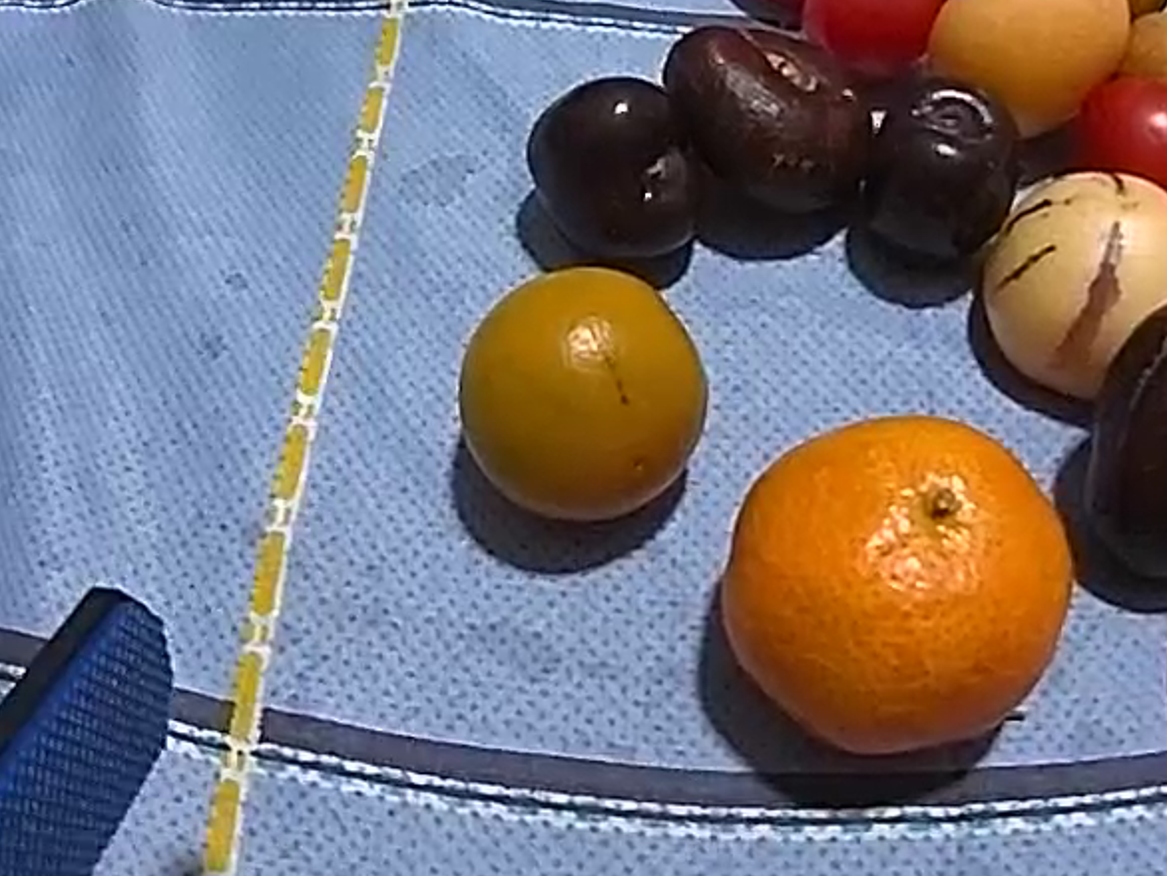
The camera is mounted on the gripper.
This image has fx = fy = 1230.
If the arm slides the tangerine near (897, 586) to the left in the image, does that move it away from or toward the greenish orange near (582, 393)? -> toward
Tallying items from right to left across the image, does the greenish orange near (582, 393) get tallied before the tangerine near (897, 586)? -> no
